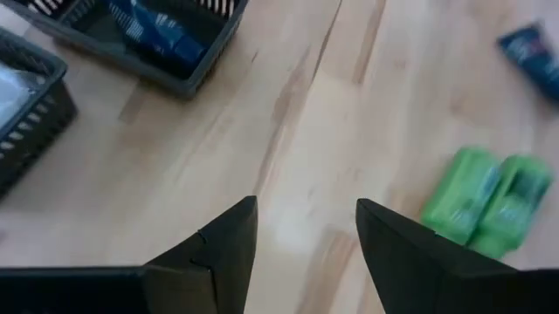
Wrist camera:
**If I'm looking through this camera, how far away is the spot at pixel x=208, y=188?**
roughly 21.0 centimetres

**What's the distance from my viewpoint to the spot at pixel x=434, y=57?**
roughly 28.2 centimetres

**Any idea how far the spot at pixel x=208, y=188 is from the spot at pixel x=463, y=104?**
roughly 25.0 centimetres

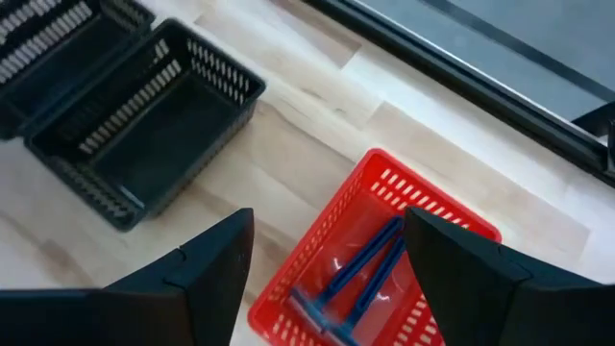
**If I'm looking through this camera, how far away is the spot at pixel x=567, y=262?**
roughly 26.8 centimetres

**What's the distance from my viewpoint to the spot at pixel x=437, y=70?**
roughly 31.1 centimetres

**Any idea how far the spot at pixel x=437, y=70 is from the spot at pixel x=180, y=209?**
roughly 27.7 centimetres

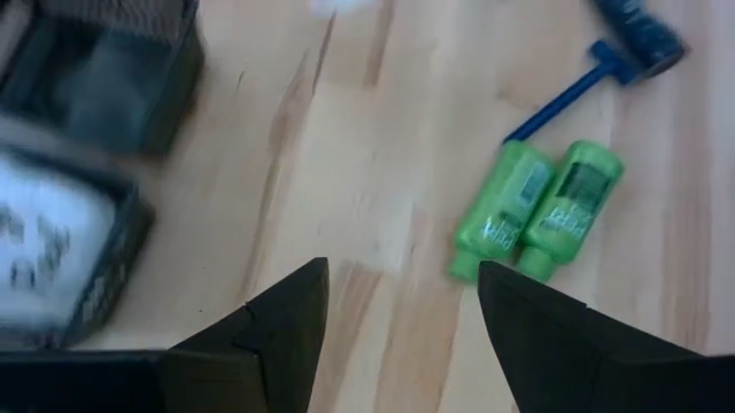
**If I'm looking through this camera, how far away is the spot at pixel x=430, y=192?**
roughly 26.0 centimetres

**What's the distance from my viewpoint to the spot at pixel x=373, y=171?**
roughly 26.1 centimetres

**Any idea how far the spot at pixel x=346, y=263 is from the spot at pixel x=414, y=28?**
roughly 18.5 centimetres

